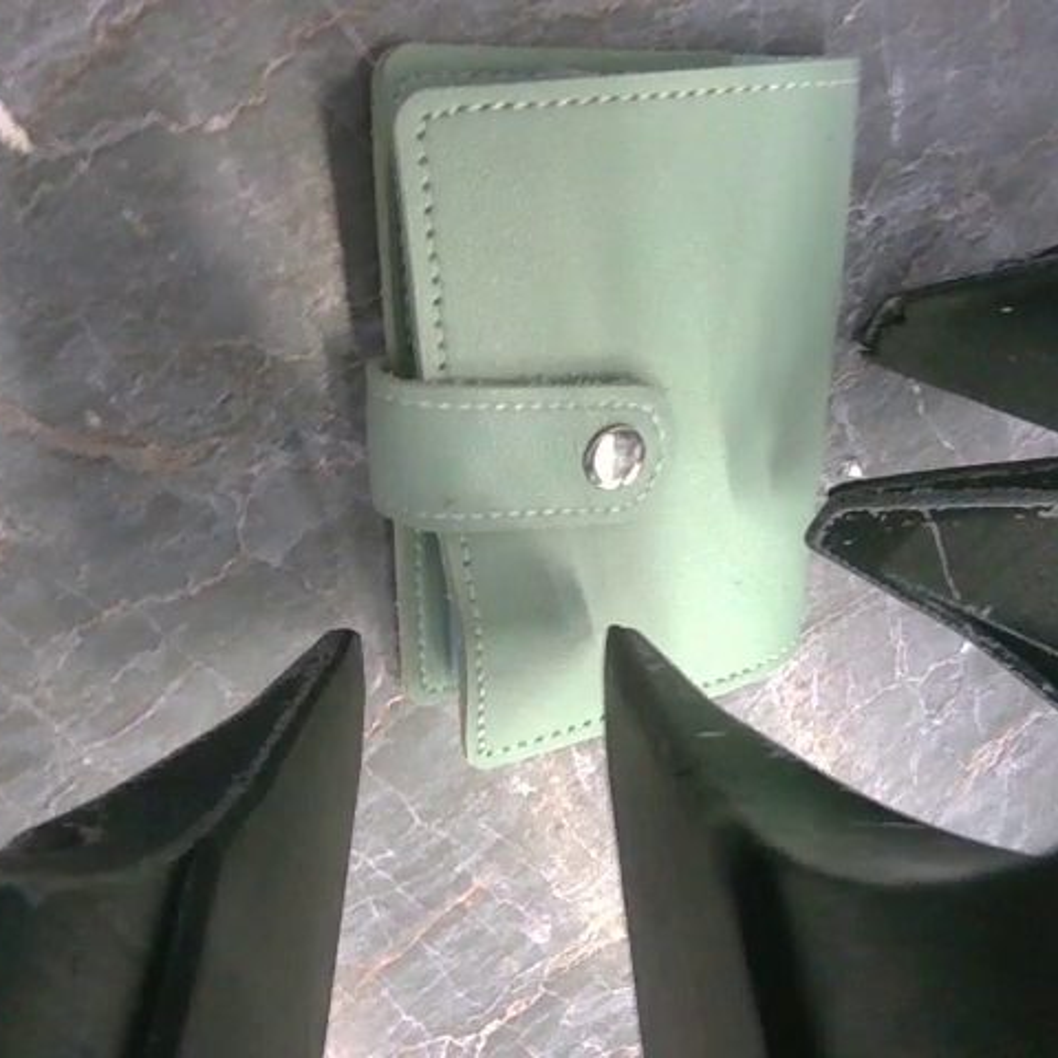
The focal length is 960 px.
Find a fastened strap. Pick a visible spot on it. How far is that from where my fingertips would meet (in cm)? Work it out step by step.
Where the fingertips would meet: at (481, 651), depth ≈ 14.9 cm
Fastened strap: at (488, 457), depth ≈ 13.6 cm
Ahead = object depth − fingertip depth = 13.6 − 14.9 = -1.3 cm
Right of the fingertips ≈ 0.1 cm
Down from the fingertips ≈ -2.9 cm
Straight-line distance = √(ahead² + right² + down²) = √((-1.3)² + 0.1² + (-2.9)²) = 3.2 cm
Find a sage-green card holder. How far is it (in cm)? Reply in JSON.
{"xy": [611, 186], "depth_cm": 12.9}
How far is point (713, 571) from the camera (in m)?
0.164
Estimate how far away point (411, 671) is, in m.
0.164
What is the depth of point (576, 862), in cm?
20.4
